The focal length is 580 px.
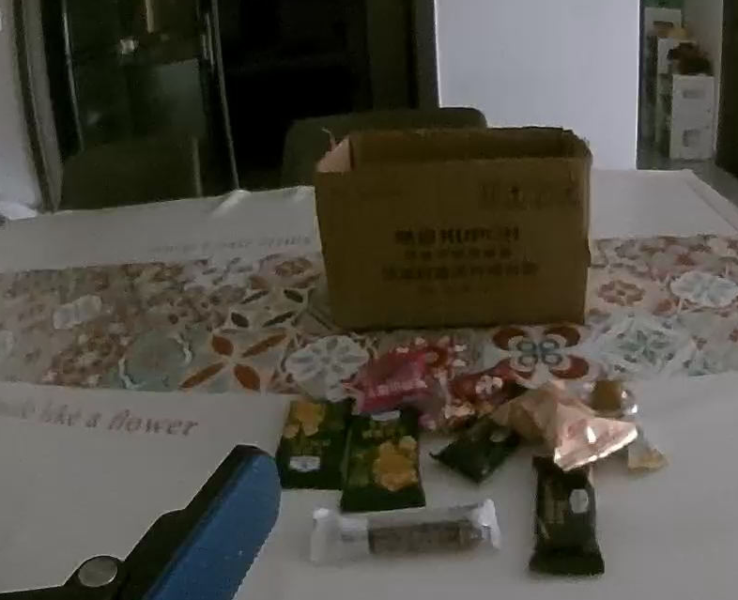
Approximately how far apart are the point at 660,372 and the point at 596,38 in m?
1.383

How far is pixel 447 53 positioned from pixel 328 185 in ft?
4.136

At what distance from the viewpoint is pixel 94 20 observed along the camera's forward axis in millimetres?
1793

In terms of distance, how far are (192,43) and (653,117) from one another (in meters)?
2.987

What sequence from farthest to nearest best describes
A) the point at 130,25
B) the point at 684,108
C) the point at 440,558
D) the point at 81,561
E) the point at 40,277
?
the point at 684,108
the point at 130,25
the point at 40,277
the point at 81,561
the point at 440,558

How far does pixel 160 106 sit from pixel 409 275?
68.85 inches

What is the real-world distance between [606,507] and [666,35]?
4.121 meters

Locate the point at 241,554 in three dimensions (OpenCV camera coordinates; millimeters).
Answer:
(-26, 46, 98)

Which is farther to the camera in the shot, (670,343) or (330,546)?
(670,343)

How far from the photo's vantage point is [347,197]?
0.475 meters

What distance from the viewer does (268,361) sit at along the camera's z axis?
51.6cm

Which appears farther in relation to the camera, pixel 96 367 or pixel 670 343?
pixel 96 367

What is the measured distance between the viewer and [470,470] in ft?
1.155

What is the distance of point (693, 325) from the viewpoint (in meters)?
0.460

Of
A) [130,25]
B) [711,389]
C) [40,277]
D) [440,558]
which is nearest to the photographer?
[440,558]

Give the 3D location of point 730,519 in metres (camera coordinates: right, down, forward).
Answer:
(0.204, 0.135, 0.274)

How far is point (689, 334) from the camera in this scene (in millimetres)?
448

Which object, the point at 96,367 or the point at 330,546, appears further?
the point at 96,367

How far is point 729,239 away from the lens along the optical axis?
0.601m

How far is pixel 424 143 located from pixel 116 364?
0.389 metres

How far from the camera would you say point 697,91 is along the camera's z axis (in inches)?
121.85

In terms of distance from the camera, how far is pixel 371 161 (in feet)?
1.970

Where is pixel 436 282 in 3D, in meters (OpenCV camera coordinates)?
(0.058, -0.015, 0.498)
